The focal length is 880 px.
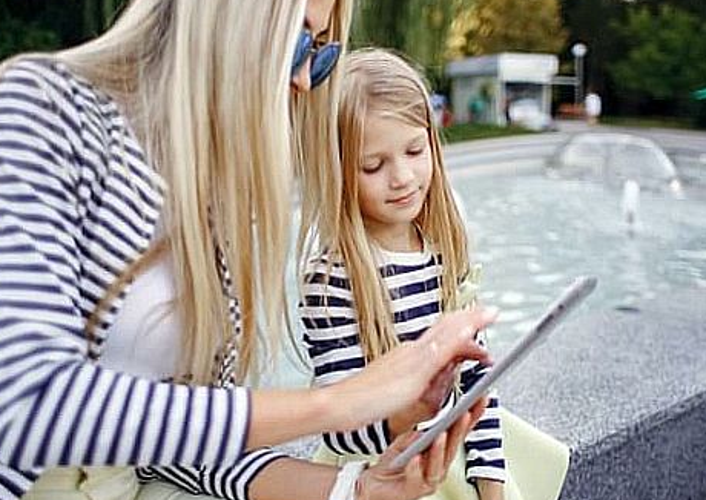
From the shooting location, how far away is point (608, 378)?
1.80 m

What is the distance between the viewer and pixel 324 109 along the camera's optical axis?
1010 millimetres

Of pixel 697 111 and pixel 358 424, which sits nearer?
pixel 358 424

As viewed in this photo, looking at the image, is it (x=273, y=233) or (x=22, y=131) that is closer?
(x=22, y=131)

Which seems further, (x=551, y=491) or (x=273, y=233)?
(x=551, y=491)

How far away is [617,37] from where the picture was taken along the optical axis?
4.84 metres

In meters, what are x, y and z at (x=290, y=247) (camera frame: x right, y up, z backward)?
(-0.07, 0.00, -1.06)

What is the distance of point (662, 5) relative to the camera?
5.11 metres

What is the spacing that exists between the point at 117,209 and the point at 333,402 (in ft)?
0.86

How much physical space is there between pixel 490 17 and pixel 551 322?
4.67 metres

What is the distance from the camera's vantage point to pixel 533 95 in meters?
5.06

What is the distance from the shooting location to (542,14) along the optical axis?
16.8 ft

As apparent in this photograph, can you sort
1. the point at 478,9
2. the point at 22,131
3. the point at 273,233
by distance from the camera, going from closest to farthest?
the point at 22,131 < the point at 273,233 < the point at 478,9

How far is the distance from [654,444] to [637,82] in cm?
416

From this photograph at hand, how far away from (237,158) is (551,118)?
4530mm

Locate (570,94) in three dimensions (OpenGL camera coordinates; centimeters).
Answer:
(134, 96, -533)

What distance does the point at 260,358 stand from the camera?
104 centimetres

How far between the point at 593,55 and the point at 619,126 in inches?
26.0

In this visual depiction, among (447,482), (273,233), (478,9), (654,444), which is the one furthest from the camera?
(478,9)

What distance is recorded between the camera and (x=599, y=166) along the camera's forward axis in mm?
6637

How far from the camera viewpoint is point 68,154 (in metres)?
0.75

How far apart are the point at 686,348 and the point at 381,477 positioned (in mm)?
1280

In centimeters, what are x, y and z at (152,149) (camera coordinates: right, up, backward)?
(-19, 9, -82)
